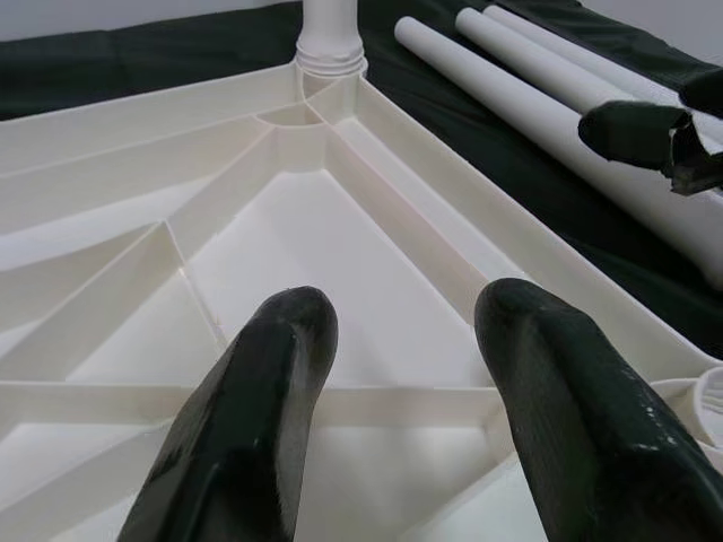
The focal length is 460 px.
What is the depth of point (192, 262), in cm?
22.1
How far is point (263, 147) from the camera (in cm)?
27.0
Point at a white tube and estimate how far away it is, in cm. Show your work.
Position in the image: (330, 50)
Edge pixels: (298, 38), (360, 38)
Size in pixels = 360 - 298 = 62 px
Actual size ≈ 4.1 cm
Depth = focal length · actual size / size in pixels = 460 · 4.1 / 62 = 30.4 cm
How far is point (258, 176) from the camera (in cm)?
26.8
